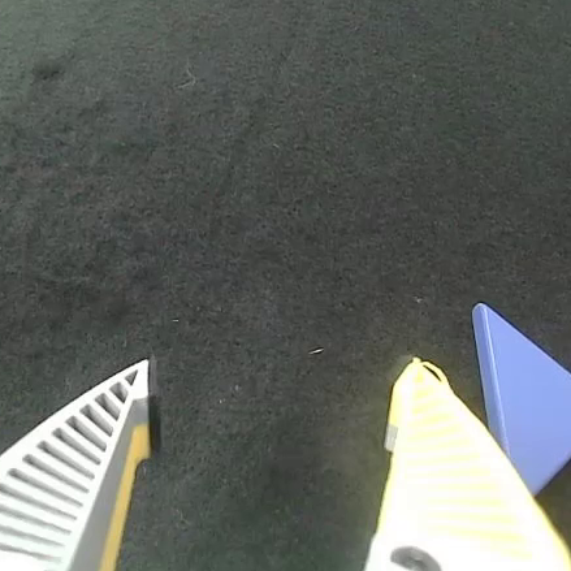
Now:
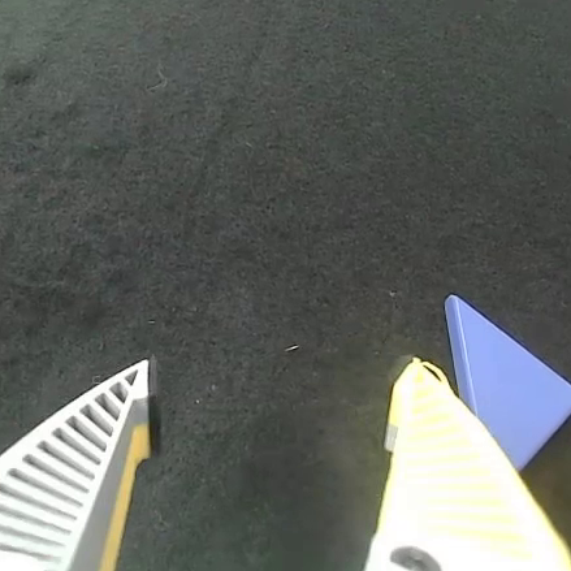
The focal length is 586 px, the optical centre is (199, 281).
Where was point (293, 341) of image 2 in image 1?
[317, 344]
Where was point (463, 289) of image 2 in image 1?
[491, 297]
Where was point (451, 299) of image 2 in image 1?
[480, 308]
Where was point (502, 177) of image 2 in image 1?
[533, 185]
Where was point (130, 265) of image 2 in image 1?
[155, 263]
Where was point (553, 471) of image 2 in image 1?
out of view
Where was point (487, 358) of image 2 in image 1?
[515, 368]
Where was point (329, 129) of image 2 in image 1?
[358, 132]
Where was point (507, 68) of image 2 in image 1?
[539, 75]
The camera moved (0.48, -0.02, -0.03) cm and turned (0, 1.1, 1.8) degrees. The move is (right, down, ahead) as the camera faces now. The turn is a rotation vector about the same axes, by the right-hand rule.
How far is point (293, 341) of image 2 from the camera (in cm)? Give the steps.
Match in image 1: (317, 344)
Lens distortion: small
Without the rotation = (317, 344) rotated by (0, -1.1, -1.8) degrees = (307, 340)
Shift in x = 307 − 293 = 14 px
Pixels from centre = 307 − 199 = 108 px
Depth = (focal length × move right − pixels from centre × move ahead) / shift = (586 × 0.48 − 108 × (-0.03)) / 14 = (281.28 − (-3.24)) / 14 = 284.52 / 14 = 20.3 cm
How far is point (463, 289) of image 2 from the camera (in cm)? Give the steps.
Match in image 1: (491, 297)
Lens distortion: small
Without the rotation = (491, 297) rotated by (0, -1.1, -1.8) degrees = (477, 288)
Shift in x = 477 − 463 = 14 px
Pixels from centre = 477 − 199 = 278 px
Depth = (focal length × move right − pixels from centre × move ahead) / shift = (586 × 0.48 − 278 × (-0.03)) / 14 = (281.28 − (-8.34)) / 14 = 289.62 / 14 = 20.7 cm
